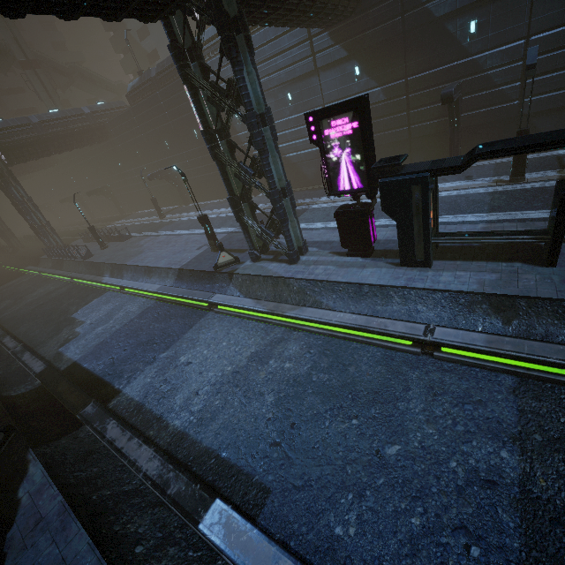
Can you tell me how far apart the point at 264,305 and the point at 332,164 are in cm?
640

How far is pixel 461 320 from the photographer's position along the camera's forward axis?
9008 millimetres

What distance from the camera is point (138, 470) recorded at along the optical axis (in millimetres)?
7406

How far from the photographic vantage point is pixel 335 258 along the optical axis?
13305 mm

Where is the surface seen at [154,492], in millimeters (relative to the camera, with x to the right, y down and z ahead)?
(-3359, 5482, 7387)

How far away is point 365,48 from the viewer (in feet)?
60.8

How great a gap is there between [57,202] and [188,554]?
7503 centimetres

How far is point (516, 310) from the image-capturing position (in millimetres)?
8289

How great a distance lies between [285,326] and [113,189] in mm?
46528

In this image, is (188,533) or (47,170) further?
(47,170)

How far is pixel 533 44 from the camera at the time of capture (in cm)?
1473

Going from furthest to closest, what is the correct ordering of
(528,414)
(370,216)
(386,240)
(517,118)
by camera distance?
(517,118) > (386,240) > (370,216) > (528,414)

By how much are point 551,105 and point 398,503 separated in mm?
21336

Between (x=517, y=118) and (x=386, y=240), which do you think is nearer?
(x=386, y=240)

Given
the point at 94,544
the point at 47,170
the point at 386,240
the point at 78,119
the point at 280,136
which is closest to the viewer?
the point at 94,544

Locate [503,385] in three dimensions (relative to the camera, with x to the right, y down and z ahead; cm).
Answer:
(571, 265, 729)

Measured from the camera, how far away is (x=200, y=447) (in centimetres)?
829

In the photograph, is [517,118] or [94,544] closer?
[94,544]

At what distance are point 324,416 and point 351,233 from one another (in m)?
7.48

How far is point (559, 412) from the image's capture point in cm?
643

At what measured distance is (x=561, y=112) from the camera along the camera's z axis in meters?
15.7

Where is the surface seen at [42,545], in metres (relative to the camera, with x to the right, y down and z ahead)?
(-5.24, 5.74, 6.17)

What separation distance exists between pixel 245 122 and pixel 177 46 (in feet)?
12.4
